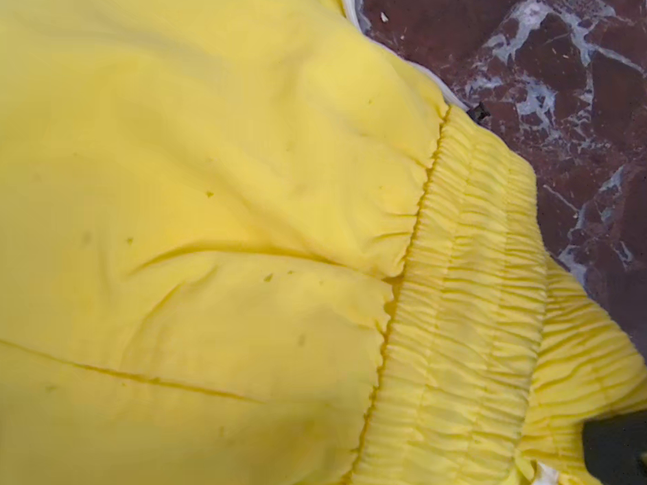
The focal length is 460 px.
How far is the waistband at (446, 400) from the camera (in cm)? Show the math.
Physical span ≈ 4.6 cm
Endpoints: (379, 386), (524, 417)
Apparent span = √((524 - 379)² + (417 - 386)²) = 148 px
Depth = focal length × physical span / apparent span = 460 × 4.6 / 148 = 14.3 cm
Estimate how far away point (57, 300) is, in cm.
15.7
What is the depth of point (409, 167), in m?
0.169
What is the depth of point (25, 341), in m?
0.154
